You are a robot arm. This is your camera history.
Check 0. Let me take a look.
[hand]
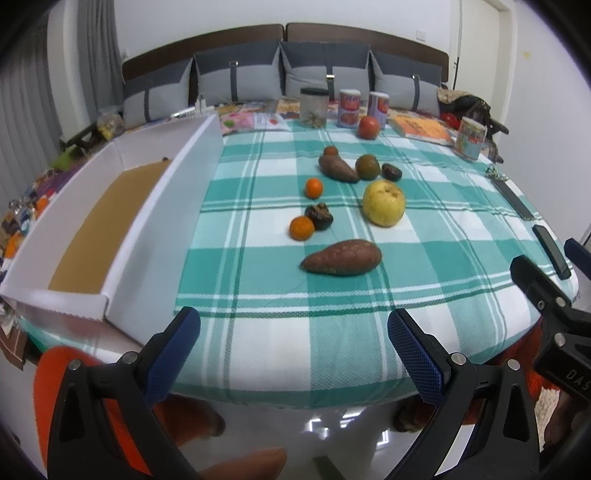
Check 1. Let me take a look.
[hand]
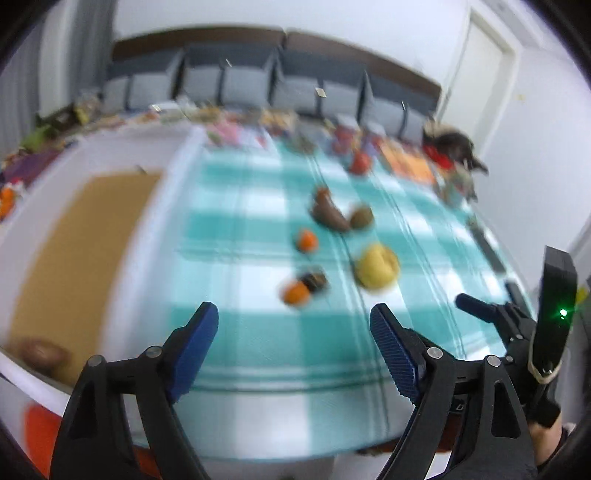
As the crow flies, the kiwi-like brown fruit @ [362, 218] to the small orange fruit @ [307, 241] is 12.1 centimetres.
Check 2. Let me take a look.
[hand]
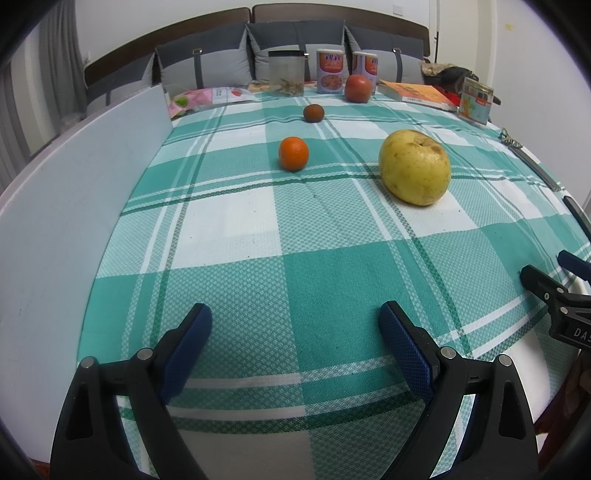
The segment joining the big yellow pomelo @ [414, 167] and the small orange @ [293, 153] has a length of 10.5 centimetres.
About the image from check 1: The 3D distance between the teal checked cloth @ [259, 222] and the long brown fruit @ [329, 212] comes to 11.7 centimetres.
